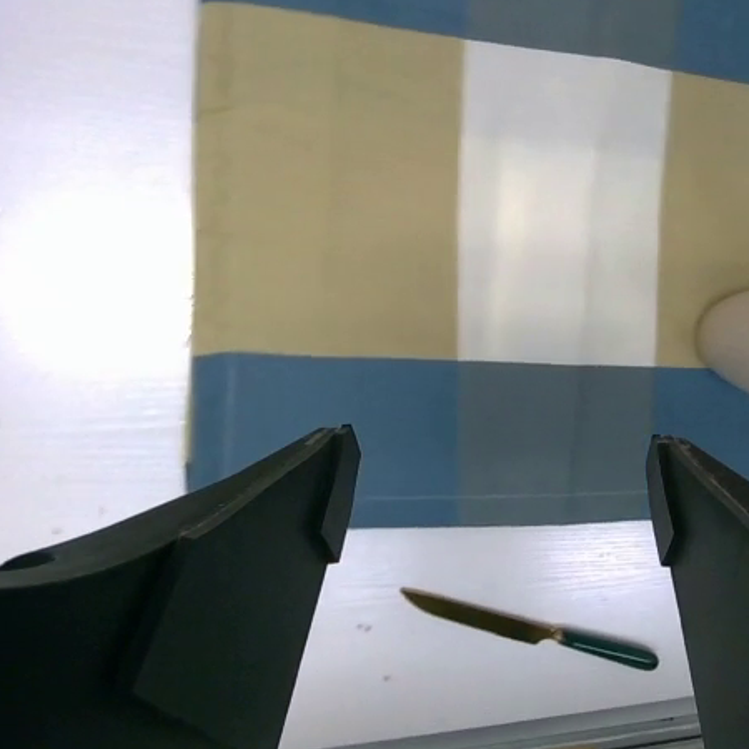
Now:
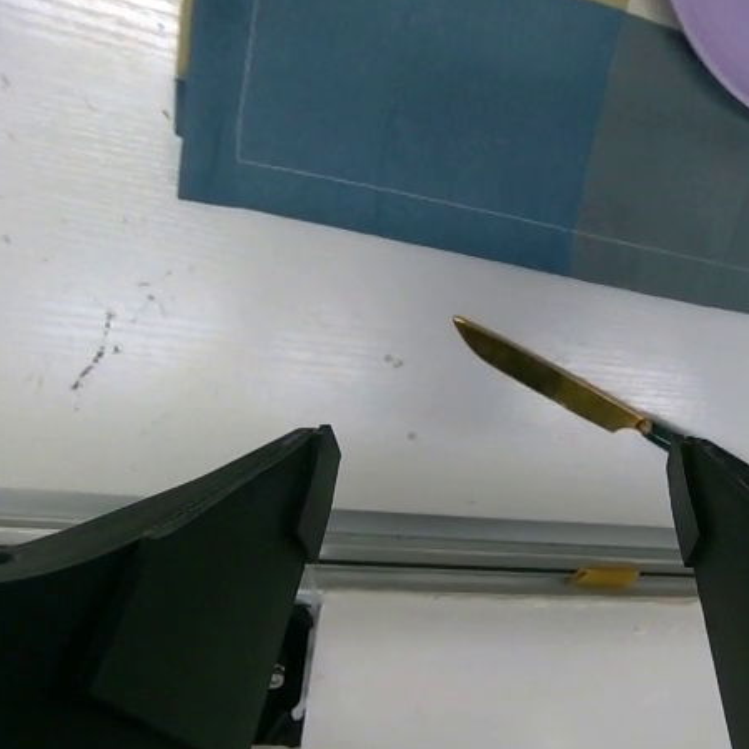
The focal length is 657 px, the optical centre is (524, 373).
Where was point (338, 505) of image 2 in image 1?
[341, 744]
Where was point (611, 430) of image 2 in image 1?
[534, 643]
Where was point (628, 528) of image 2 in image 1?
[571, 716]
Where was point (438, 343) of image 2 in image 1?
[392, 608]
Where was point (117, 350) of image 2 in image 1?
hidden
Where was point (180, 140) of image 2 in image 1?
hidden
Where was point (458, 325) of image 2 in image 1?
[404, 593]
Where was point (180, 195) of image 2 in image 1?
hidden
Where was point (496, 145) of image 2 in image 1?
[404, 474]
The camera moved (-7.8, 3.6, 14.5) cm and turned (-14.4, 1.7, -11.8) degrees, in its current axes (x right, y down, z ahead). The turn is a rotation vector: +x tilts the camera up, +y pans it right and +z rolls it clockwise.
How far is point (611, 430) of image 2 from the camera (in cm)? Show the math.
Same point in image 1: (534, 643)
Lens distortion: small
Without the rotation = (534, 643) rotated by (14.4, -1.7, 11.8) degrees = (479, 461)
Shift in x = 479 - 611 = -132 px
Pixels from centre = 479 - 524 = -45 px
Depth = (focal length * move right - pixels from centre * move ahead) / shift = (657 * (-7.8) - (-45) * 14.5) / (-132) = (-5124.6 - (-652.5)) / (-132) = -4472.1 / (-132) = 33.9 cm
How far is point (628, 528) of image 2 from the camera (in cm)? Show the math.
Same point in image 1: (571, 716)
Lens distortion: small
Without the rotation = (571, 716) rotated by (14.4, -1.7, 11.8) degrees = (499, 528)
Shift in x = 499 - 628 = -129 px
Pixels from centre = 499 - 524 = -25 px
Depth = (focal length * move right - pixels from centre * move ahead) / shift = (657 * (-7.8) - (-25) * 14.5) / (-129) = (-5124.6 - (-362.5)) / (-129) = -4762.1 / (-129) = 36.9 cm
